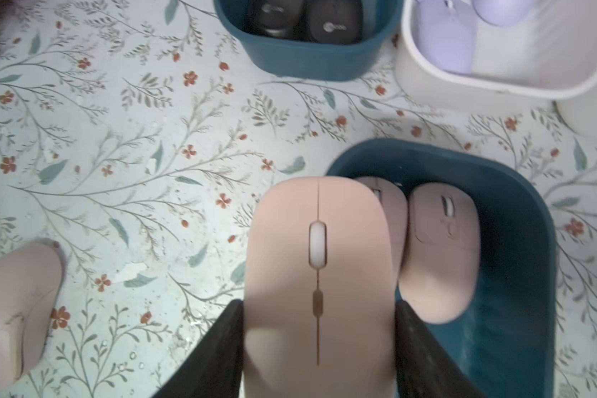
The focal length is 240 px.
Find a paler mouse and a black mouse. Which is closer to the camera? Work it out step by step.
Paler mouse: pixel (320, 286), depth: about 8.6 cm
Black mouse: pixel (334, 6), depth: about 25.8 cm
Comparison: 8.6 < 25.8
Closer to the camera: paler mouse
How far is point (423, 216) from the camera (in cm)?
20.6
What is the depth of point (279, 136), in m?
0.255
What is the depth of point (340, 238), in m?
0.091
